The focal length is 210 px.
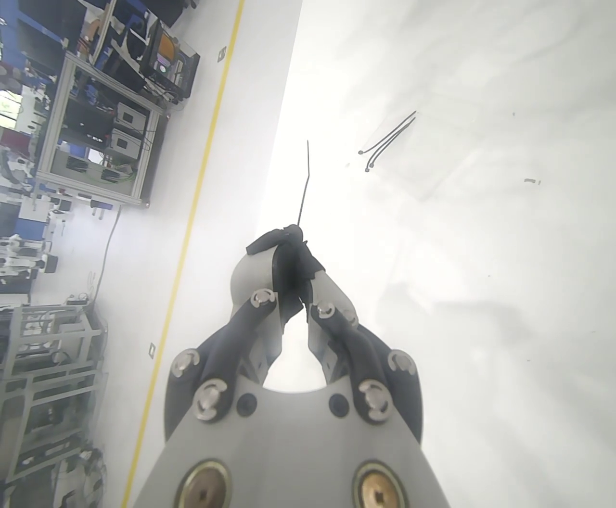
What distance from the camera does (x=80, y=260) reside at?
4.428 metres

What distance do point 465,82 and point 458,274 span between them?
0.764ft

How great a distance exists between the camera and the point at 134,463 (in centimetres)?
200.4

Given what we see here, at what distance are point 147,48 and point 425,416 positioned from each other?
11.183 ft

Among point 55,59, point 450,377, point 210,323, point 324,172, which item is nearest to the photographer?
point 450,377

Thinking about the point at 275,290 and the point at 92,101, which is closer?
the point at 275,290

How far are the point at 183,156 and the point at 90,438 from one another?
3715 mm

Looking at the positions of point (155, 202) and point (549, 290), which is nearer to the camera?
point (549, 290)

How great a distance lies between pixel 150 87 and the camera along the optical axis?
2.416 metres

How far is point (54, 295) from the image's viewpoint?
14.583 ft

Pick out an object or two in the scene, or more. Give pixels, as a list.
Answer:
- zip tie [305,185]

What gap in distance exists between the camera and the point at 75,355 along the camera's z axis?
9.284 feet

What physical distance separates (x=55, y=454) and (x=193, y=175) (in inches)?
151.70

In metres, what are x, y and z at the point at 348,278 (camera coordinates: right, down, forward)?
(0.076, 0.038, 0.312)

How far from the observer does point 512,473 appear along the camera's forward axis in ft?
0.623

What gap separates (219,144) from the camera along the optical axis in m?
1.926

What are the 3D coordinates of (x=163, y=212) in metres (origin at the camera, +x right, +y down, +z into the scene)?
(-1.487, -0.449, 2.412)

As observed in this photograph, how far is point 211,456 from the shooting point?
0.166 ft
